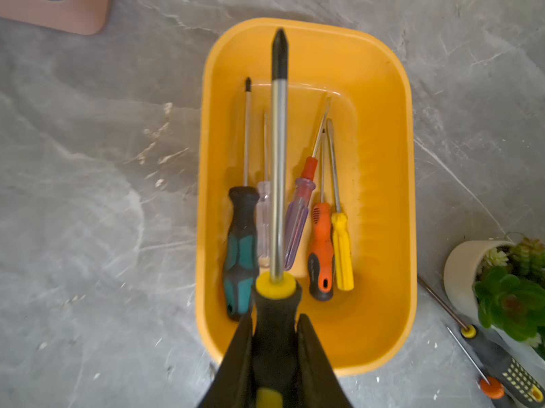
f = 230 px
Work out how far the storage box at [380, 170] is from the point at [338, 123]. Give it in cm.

6.6

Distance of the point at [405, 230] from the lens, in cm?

18.9

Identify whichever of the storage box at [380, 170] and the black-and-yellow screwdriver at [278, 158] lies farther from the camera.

storage box

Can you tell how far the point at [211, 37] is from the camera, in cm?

22.9

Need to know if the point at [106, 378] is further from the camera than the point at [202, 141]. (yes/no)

Yes.

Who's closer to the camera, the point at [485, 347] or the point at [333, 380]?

point at [333, 380]

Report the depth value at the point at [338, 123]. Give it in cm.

24.3

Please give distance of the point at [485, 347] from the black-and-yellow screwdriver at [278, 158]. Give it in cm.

32.0

